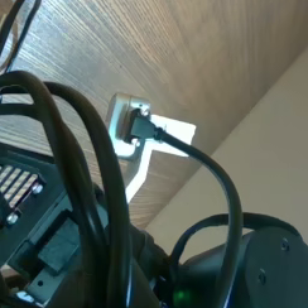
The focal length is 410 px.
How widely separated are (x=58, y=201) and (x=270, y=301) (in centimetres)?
11.3

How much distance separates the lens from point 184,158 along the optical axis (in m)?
0.85

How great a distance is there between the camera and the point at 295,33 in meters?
0.82

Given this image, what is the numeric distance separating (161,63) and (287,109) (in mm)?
612

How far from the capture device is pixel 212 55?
564mm

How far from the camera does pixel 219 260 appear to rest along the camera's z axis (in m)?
0.21

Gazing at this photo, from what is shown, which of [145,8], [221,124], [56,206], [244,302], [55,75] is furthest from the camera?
[221,124]

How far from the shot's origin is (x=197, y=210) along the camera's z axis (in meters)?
1.02

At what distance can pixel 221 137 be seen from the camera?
960 millimetres

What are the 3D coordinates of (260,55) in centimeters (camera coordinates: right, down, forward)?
(18.6, -17.6, 73.7)

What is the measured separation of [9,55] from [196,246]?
29.55 inches

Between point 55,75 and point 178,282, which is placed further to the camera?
point 55,75

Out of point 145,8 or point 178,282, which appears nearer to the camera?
point 178,282

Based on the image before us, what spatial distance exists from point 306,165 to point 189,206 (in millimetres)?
280

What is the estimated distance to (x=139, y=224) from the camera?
3.151ft

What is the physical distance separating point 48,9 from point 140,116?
10.2 cm

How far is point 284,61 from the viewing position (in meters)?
0.91

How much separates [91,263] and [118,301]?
0.034 feet

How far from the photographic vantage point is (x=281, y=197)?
3.181ft

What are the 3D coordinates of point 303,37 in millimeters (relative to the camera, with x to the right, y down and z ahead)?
(314, -249, 892)

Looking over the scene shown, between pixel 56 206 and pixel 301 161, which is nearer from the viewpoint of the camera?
pixel 56 206

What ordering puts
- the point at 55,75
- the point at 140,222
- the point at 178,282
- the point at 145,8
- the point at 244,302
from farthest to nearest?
the point at 140,222 > the point at 145,8 > the point at 55,75 > the point at 178,282 > the point at 244,302

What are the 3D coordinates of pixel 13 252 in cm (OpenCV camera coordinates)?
(-7.4, 5.2, 21.1)
